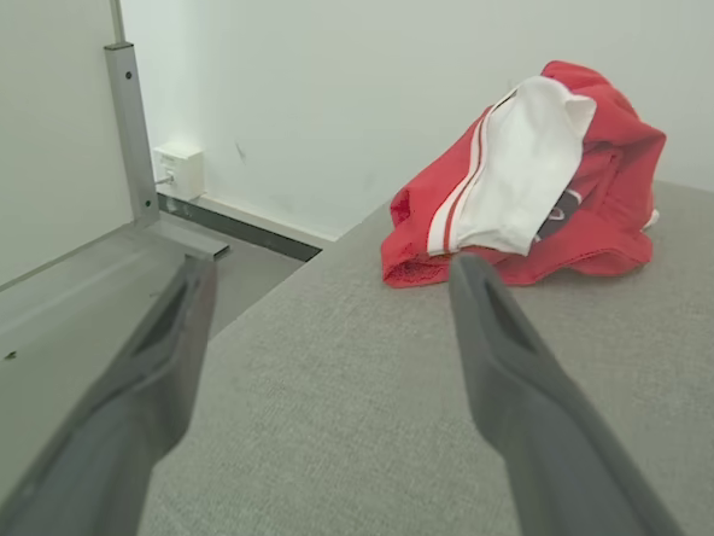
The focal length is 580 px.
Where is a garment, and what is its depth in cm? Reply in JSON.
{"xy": [534, 198], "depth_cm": 32.3}
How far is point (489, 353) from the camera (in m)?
0.08
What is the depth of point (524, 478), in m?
0.07
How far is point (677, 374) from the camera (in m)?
0.29
